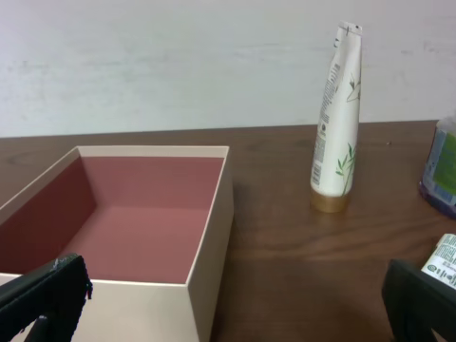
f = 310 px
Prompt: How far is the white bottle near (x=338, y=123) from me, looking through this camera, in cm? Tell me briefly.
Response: From where the picture was taken, the white bottle near (x=338, y=123) is about 31.6 centimetres away.

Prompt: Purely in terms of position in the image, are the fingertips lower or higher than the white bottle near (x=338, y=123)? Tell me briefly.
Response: In the image, the fingertips appear lower than the white bottle near (x=338, y=123).

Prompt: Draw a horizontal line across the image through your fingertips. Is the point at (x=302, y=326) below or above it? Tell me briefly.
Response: The point at (x=302, y=326) appears below the fingertips in the image.

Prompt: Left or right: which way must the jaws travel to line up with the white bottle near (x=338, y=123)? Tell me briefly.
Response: To grasp the white bottle near (x=338, y=123), the jaws have to slide right.

